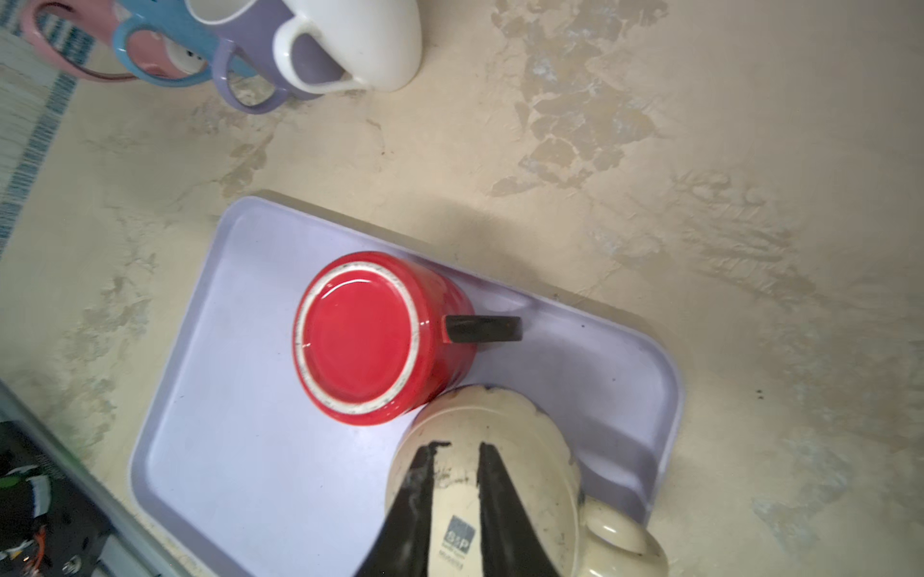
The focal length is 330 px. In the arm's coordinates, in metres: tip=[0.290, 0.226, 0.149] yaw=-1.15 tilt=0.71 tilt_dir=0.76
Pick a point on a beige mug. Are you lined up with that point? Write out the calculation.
Beige mug: pixel (530, 450)
Spot straight below the gripper: (486, 428)
Error right in the image ≈ 0.020 m
Error up in the image ≈ -0.008 m
Image right, in the arm's axes = (cos(yaw), sin(yaw)) = (cos(-1.15), sin(-1.15)) = (0.408, -0.913)
Image up, in the arm's axes = (-sin(yaw), cos(yaw)) = (0.913, 0.408)
Move = error right × image right + error up × image up = 0.020 × (0.408, -0.913) + (-0.008) × (0.913, 0.408) = (0.001, -0.022) m
Target = tip + move = (0.290, 0.226) + (0.001, -0.022) = (0.291, 0.204) m
Distance to move = √(0.001² + (-0.022)²) = 0.022 m
Lined up (within 0.02 m)? 0.022 ≥ 0.02, so no
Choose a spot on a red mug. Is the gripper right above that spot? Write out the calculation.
Red mug: pixel (369, 335)
Spot straight below the gripper: (486, 428)
Error right in the image ≈ -0.055 m
Error up in the image ≈ 0.039 m
Image right, in the arm's axes = (cos(yaw), sin(yaw)) = (cos(-1.15), sin(-1.15)) = (0.408, -0.913)
Image up, in the arm's axes = (-sin(yaw), cos(yaw)) = (0.913, 0.408)
Move = error right × image right + error up × image up = -0.055 × (0.408, -0.913) + 0.039 × (0.913, 0.408) = (0.013, 0.066) m
Target = tip + move = (0.290, 0.226) + (0.013, 0.066) = (0.303, 0.292) m
Distance to move = √(0.013² + 0.066²) = 0.067 m
Lined up (within 0.02 m)? 0.067 ≥ 0.02, so no
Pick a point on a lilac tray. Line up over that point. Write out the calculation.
Lilac tray: pixel (224, 450)
Spot straight below the gripper: (486, 428)
Error right in the image ≈ -0.237 m
Error up in the image ≈ -0.045 m
Image right, in the arm's axes = (cos(yaw), sin(yaw)) = (cos(-1.15), sin(-1.15)) = (0.408, -0.913)
Image up, in the arm's axes = (-sin(yaw), cos(yaw)) = (0.913, 0.408)
Move = error right × image right + error up × image up = -0.237 × (0.408, -0.913) + (-0.045) × (0.913, 0.408) = (-0.138, 0.198) m
Target = tip + move = (0.290, 0.226) + (-0.138, 0.198) = (0.152, 0.424) m
Distance to move = √((-0.138)² + 0.198²) = 0.241 m
Lined up before the move (within 0.02 m)? 0.241 ≥ 0.02, so no
